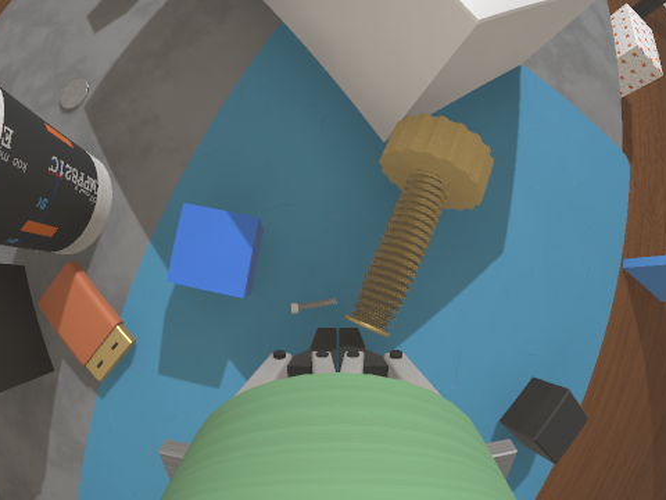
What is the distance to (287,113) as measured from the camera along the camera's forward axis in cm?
15.7

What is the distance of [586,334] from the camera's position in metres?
0.176

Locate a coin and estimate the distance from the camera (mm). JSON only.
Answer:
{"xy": [74, 93], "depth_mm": 138}

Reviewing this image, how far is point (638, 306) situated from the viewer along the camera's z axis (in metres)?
1.158

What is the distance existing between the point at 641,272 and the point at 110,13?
1824 mm

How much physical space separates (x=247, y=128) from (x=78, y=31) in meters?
0.150

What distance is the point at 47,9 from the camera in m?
0.139

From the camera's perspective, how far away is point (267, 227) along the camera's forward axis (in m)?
0.151

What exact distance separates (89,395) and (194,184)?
12.2 cm

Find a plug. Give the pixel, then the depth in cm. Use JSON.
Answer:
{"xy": [86, 321], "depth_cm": 12.4}

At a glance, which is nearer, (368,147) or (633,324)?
(368,147)

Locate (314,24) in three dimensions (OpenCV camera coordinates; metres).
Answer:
(-0.010, -0.110, 0.139)

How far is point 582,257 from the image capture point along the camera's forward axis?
0.179 metres

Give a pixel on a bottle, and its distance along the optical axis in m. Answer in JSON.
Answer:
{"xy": [2, 170], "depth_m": 0.064}

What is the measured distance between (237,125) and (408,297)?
118 mm

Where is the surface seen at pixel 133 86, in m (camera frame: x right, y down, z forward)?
(-0.109, -0.088, 0.146)

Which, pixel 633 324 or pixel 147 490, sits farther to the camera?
pixel 633 324

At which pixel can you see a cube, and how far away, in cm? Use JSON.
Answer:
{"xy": [215, 250], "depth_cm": 11.8}

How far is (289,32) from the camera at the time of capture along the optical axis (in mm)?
162

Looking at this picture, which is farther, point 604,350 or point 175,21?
point 604,350

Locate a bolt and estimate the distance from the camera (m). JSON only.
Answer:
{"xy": [311, 304], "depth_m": 0.148}

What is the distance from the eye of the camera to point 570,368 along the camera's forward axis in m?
0.172
